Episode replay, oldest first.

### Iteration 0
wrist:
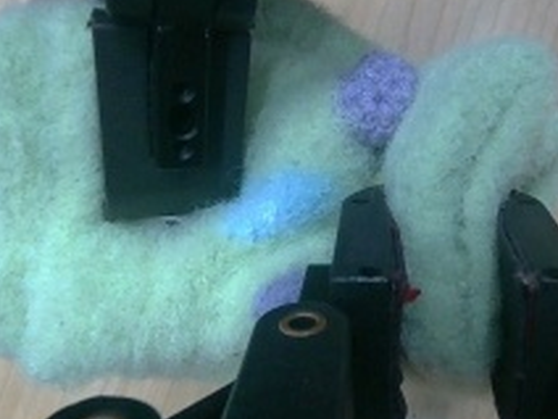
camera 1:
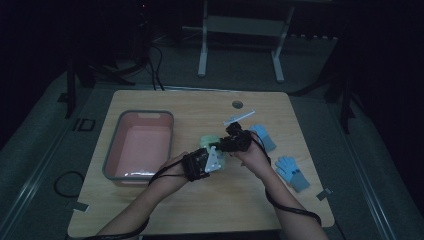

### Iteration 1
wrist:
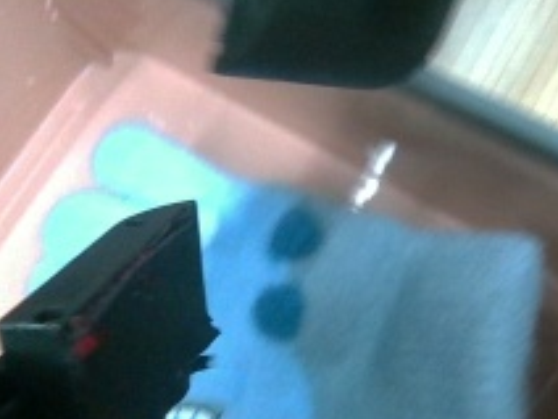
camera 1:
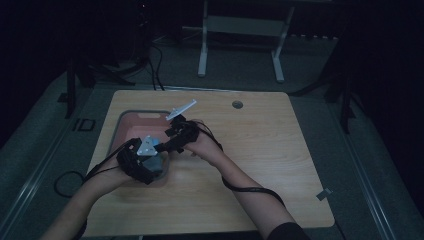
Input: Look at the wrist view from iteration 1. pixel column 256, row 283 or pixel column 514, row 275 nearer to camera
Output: pixel column 514, row 275
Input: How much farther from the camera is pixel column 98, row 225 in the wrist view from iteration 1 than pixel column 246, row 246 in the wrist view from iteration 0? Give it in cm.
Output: 6.1
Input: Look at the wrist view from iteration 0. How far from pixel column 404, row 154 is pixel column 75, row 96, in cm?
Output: 5.9
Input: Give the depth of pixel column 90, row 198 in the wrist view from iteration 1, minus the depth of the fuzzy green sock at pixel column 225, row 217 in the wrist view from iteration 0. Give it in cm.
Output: 6.3
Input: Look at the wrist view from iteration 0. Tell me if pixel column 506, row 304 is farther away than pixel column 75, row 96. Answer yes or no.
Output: no
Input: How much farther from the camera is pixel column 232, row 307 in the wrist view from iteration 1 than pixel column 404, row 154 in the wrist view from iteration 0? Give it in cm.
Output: 5.0
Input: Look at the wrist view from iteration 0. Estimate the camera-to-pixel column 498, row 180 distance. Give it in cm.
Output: 8.9
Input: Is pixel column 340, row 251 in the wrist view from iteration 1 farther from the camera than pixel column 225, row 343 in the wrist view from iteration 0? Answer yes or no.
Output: yes
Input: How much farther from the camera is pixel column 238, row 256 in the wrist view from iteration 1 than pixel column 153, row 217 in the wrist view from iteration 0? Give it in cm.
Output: 5.0
